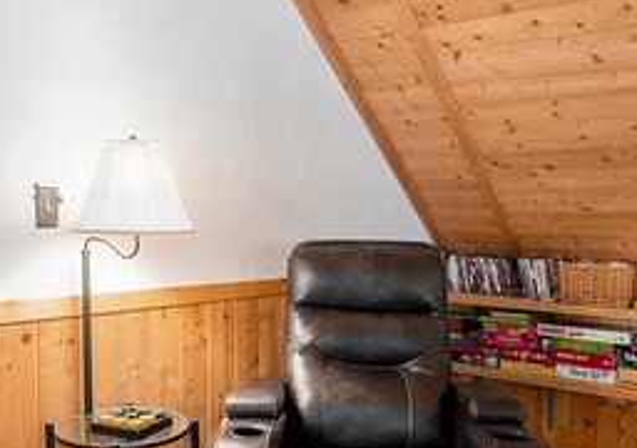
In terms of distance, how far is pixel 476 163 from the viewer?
3.32 meters

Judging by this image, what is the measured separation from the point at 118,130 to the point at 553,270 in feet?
7.00

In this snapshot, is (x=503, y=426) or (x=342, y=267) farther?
(x=342, y=267)

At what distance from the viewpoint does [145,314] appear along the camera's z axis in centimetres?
256

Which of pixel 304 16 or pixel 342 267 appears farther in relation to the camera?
pixel 304 16

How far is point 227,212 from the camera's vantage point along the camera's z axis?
2926mm

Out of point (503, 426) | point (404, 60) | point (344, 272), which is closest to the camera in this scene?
point (503, 426)

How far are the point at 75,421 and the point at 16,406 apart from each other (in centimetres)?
18

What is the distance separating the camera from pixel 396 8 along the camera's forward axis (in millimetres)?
2832

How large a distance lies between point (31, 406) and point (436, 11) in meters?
1.95

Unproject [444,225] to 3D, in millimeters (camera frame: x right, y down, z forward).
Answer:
(630, 16, 3865)

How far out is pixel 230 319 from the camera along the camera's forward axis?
9.58ft

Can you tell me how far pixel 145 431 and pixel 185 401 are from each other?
0.68m

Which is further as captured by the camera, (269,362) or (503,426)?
(269,362)

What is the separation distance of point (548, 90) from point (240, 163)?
120 cm

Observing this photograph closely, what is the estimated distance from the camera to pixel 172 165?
2692 millimetres

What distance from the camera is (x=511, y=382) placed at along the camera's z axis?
3.77 metres

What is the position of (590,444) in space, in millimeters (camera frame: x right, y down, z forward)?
(1316, 1079, 3676)

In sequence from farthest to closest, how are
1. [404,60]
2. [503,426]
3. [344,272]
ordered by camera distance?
[404,60] → [344,272] → [503,426]

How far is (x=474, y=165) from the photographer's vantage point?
10.9 ft

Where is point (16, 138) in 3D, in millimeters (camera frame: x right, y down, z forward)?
(-887, -247, 2162)

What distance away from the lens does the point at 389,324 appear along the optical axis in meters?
2.51

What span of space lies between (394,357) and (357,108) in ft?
4.44
